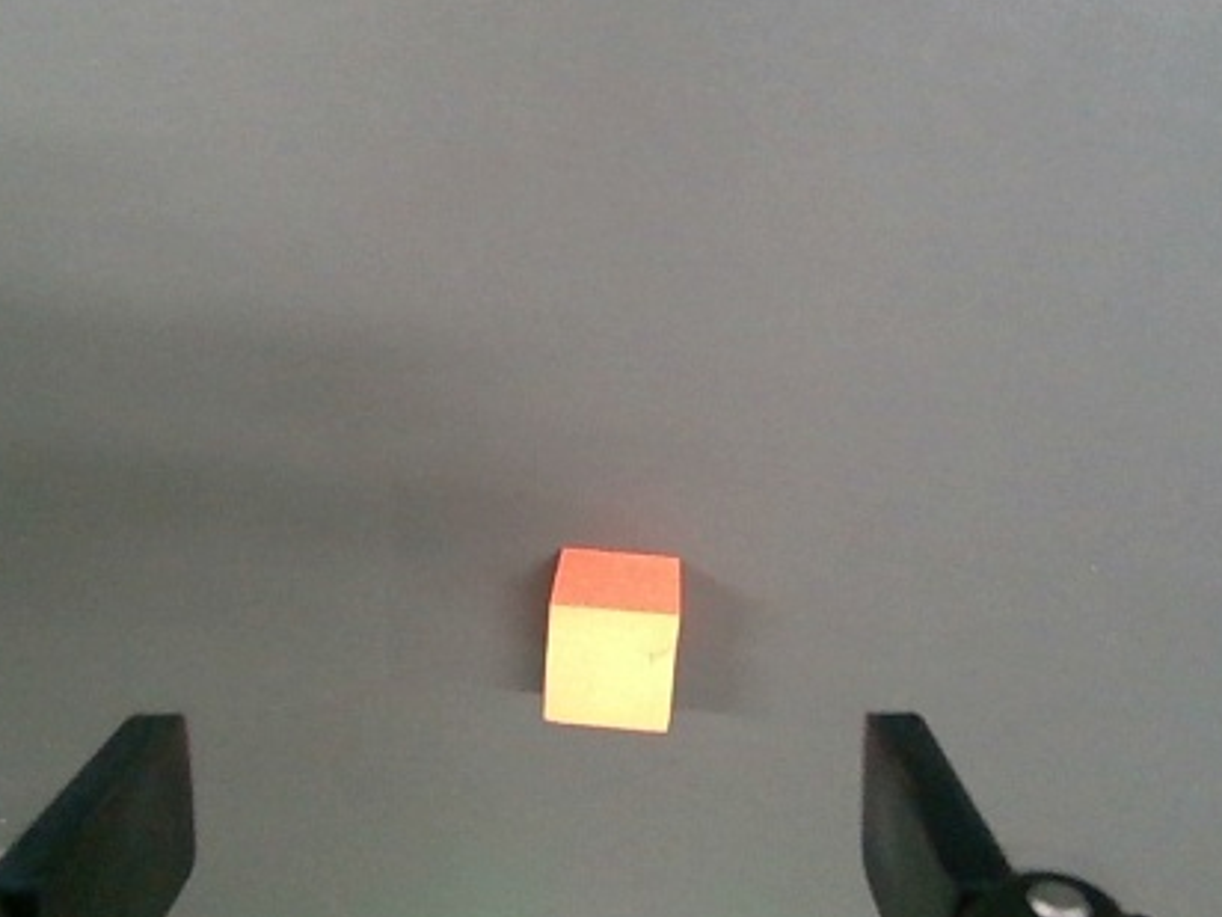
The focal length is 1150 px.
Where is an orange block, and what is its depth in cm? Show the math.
Location: (615, 597)
Edges: (604, 725), (620, 553)
Apparent span = √((620 − 604)² + (725 − 553)²) = 173 px
True span ≈ 8.2 cm
Distance from the camera = focal length × true span ÷ apparent span = 1150 × 8.2 ÷ 173 = 54.5 cm
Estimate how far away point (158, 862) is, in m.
0.14
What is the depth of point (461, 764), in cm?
62.2
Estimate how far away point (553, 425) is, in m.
0.57
